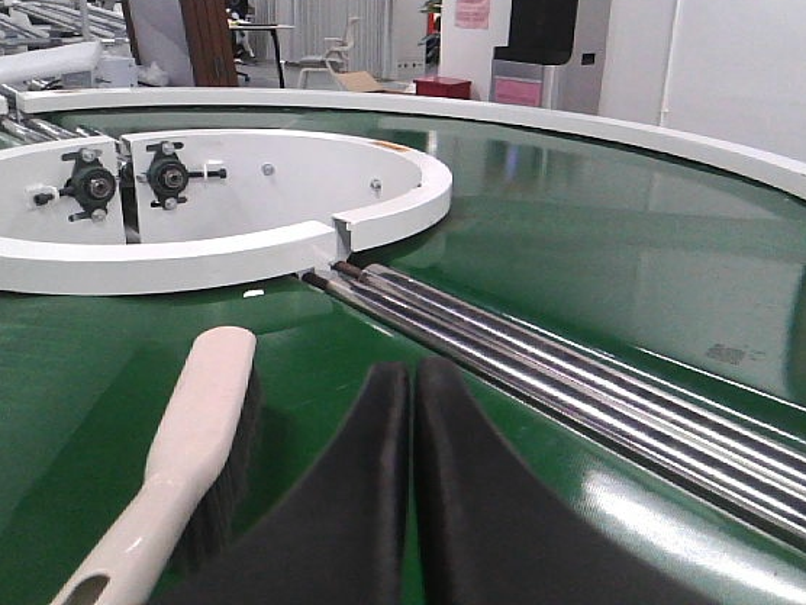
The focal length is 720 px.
[INFO] end effector lateral offset to the broom near (181, 466) (centimeters; positive means left): +9.4
[INFO] fingertips to the broom near (181, 466) along approach axis (centimeters): 15.2
